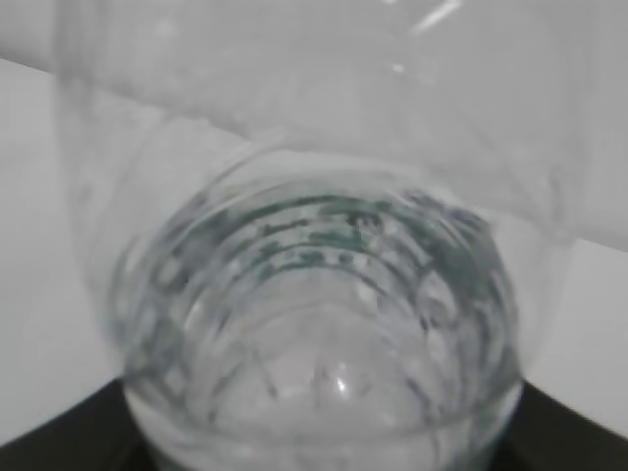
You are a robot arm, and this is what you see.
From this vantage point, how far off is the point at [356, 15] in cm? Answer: 38.8
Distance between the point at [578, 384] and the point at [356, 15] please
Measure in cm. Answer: 30.2
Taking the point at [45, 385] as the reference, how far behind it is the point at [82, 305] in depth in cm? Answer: 4.6
